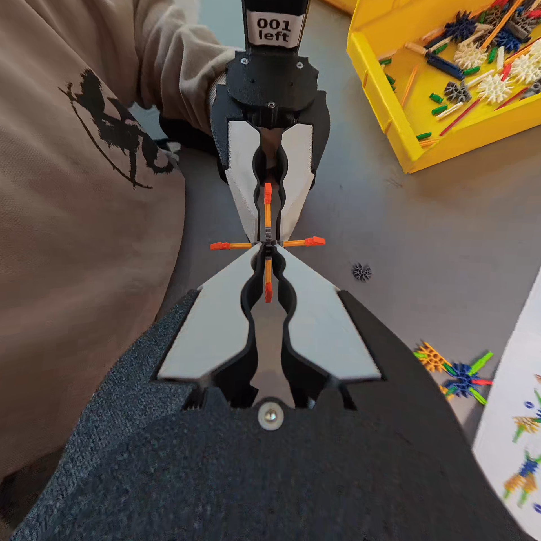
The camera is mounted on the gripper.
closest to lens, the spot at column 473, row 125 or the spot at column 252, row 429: The spot at column 252, row 429.
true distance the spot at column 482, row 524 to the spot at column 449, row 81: 45 cm.
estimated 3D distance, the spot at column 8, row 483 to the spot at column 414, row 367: 76 cm.
